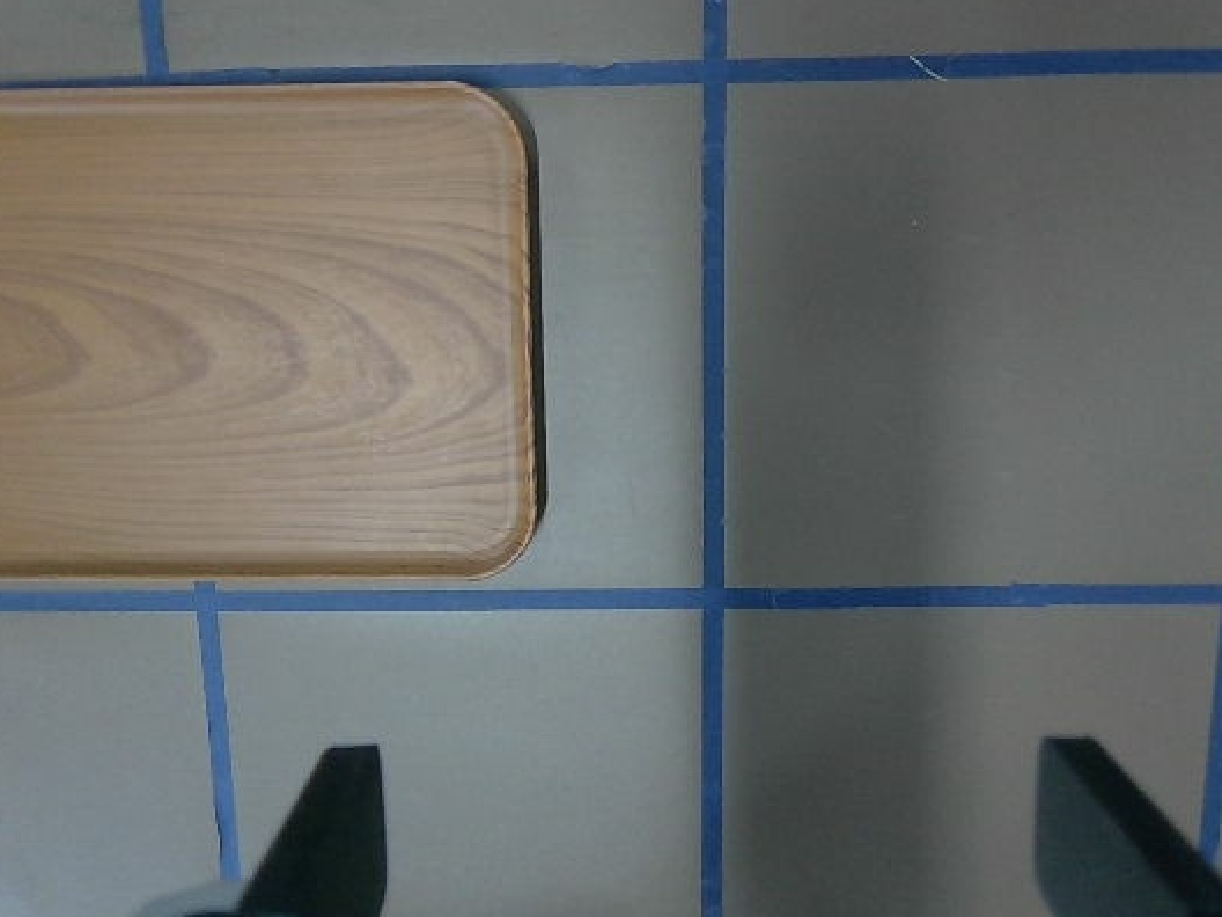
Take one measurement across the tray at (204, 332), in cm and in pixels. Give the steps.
True span ≈ 22.2 cm
Edges: (204, 89), (204, 575)
Span in pixels = 575 - 89 = 486 px
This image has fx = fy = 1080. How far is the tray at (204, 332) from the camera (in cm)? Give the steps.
Depth = focal length · true span / span in pixels = 1080 · 22.2 / 486 = 49.3 cm
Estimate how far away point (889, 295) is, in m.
0.478
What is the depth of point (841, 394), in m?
0.487
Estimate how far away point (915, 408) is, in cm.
48.7
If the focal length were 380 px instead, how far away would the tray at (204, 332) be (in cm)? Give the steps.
Depth = focal length · true span / span in pixels = 380 · 22.2 / 486 = 17.4 cm
